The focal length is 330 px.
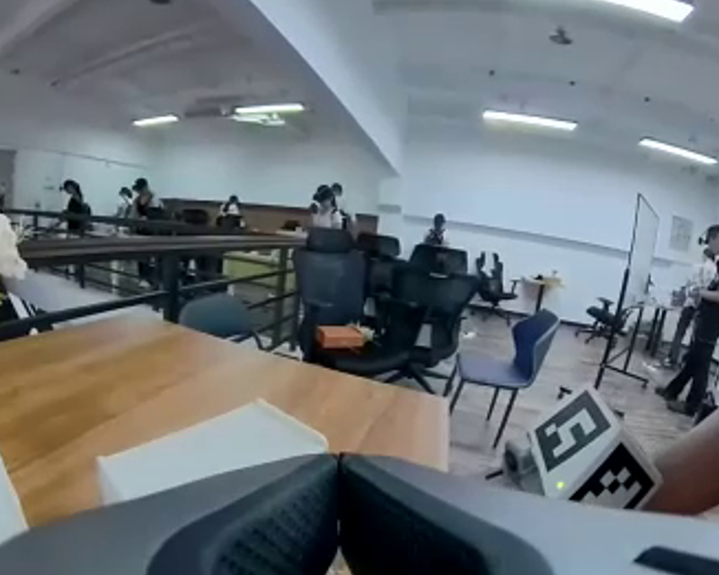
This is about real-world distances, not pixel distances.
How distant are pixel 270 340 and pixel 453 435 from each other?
1573 millimetres

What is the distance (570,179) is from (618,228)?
48.74 inches

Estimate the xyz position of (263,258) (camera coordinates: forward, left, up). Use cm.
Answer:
(305.8, 90.3, 27.4)

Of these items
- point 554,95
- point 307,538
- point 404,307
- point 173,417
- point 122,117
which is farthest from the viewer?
point 122,117

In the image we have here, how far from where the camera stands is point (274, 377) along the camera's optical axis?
0.77 meters

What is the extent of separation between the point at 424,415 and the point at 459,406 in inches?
79.61

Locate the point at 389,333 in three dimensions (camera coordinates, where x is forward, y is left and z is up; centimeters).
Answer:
(235.8, -21.4, -33.0)

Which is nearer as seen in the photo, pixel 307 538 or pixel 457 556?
pixel 457 556

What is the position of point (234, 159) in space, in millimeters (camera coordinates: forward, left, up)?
(6103, 2434, 2547)

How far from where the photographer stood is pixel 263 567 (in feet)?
0.22

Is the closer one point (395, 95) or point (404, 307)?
point (404, 307)

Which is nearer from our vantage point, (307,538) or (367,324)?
(307,538)

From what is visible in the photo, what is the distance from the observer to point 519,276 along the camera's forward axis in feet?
18.67

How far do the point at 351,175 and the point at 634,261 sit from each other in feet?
15.12

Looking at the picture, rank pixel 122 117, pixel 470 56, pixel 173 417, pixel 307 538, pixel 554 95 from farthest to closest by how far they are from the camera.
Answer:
1. pixel 122 117
2. pixel 554 95
3. pixel 470 56
4. pixel 173 417
5. pixel 307 538

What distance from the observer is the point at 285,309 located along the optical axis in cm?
272.0

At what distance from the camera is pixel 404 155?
19.374 ft

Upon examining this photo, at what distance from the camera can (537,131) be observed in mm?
5346

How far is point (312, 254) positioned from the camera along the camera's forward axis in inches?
83.57

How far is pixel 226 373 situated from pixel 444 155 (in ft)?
19.53

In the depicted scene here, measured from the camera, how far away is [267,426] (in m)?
0.44

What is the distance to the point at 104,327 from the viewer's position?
84.0 cm

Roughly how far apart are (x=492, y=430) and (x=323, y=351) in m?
1.37
